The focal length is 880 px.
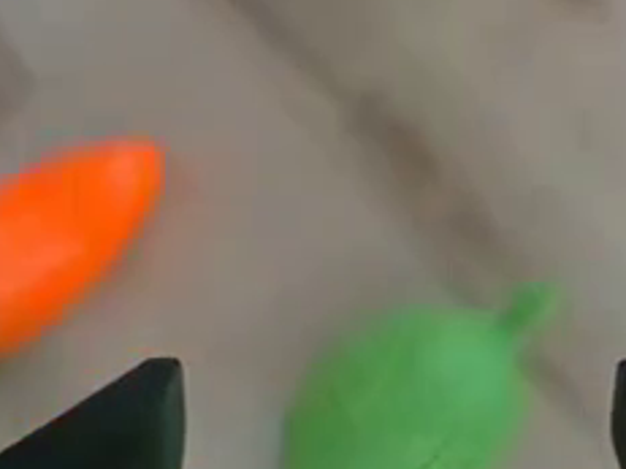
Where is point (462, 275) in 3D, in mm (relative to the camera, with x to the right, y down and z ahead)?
(41, 11, 242)

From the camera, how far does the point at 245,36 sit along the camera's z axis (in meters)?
0.250

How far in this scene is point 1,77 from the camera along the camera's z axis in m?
0.258

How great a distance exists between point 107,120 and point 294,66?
0.056 metres

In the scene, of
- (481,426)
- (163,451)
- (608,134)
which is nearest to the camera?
(163,451)

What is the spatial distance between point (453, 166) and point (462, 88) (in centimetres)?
2.2

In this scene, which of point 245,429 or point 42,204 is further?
point 245,429

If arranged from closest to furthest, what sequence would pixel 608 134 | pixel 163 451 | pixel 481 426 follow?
pixel 163 451 < pixel 481 426 < pixel 608 134

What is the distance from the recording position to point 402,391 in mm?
204

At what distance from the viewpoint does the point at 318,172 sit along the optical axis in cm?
24.7

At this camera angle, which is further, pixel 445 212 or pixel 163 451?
pixel 445 212

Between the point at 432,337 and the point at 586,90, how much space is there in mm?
85

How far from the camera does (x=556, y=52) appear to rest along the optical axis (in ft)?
0.789

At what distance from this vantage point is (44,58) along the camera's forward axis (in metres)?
0.257

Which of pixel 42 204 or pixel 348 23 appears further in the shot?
pixel 348 23

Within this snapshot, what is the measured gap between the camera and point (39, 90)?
0.257 metres

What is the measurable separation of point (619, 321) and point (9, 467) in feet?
0.643

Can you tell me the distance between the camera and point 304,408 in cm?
22.5

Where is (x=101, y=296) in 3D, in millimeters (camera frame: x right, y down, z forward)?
(-60, 18, 253)

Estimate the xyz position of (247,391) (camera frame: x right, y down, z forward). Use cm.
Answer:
(-1.8, 4.4, 24.8)

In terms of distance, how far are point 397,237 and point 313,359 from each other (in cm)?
4.1

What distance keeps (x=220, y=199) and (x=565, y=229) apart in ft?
0.315

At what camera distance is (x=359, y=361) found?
0.214m
